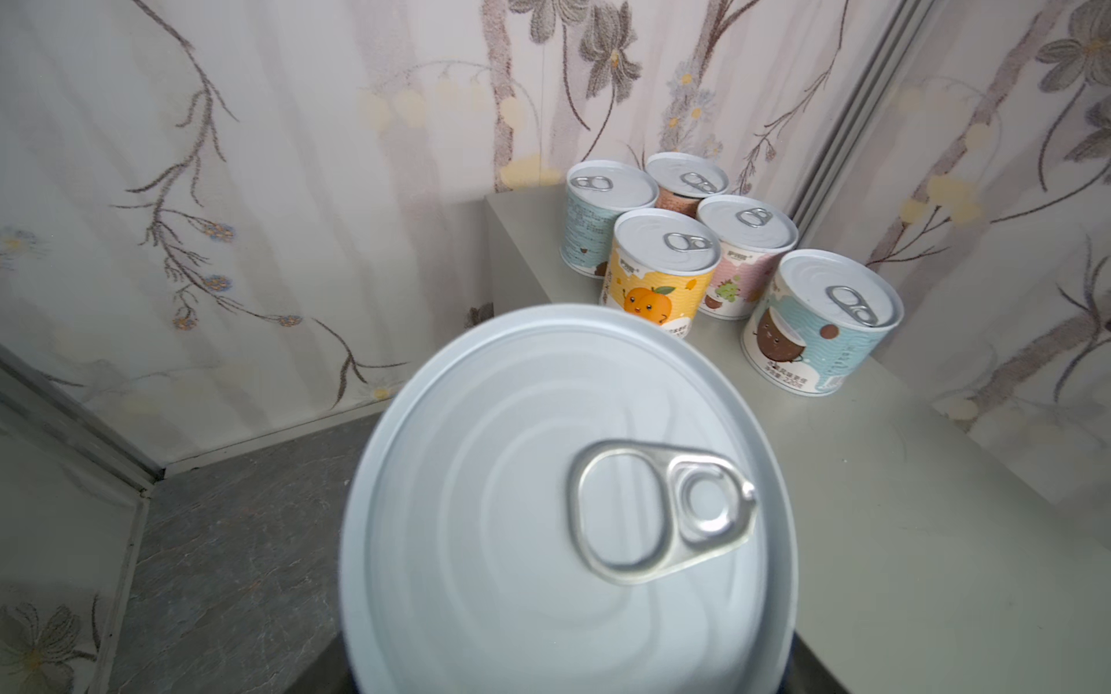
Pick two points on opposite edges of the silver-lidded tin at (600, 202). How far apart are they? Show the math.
Physical size: about 9.1 cm
Endpoints: (562, 256), (627, 164)
Size in pixels = sqrt((627 - 562)^2 + (256 - 164)^2) = 113 px
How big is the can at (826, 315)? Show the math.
Physical size: about 9.3 cm
Endpoints: (787, 389), (856, 262)
Size in pixels = sqrt((856 - 787)^2 + (389 - 262)^2) = 145 px
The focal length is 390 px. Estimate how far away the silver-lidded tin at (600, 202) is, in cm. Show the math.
Depth = focal length * physical size / size in pixels = 390 * 9.1 / 113 = 31.4 cm
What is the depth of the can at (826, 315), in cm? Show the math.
Depth = focal length * physical size / size in pixels = 390 * 9.3 / 145 = 25.0 cm
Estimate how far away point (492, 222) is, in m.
0.398
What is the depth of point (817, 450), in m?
0.239
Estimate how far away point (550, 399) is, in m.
0.071
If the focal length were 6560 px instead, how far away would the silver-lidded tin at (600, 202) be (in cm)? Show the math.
Depth = focal length * physical size / size in pixels = 6560 * 9.1 / 113 = 528.3 cm
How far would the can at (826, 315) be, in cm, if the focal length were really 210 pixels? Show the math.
Depth = focal length * physical size / size in pixels = 210 * 9.3 / 145 = 13.5 cm
